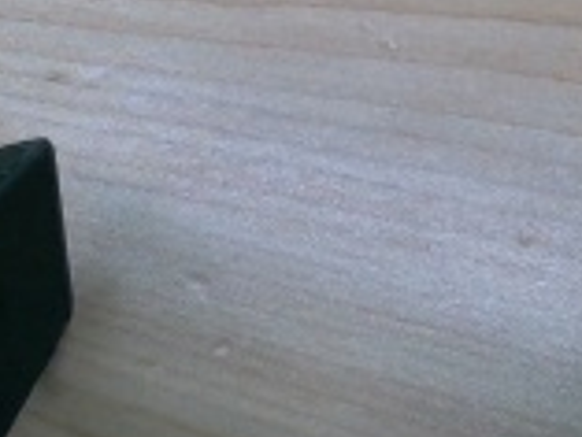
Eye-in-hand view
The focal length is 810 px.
Query: How far away does the spot at (235, 116) sit from the point where this was shot in inches?
Result: 4.4
Query: Say the depth of the spot at (127, 327). Report lengths in inches.
Result: 4.0
Query: How far is the spot at (480, 283) from where the picture was taken in inches?
Result: 4.0
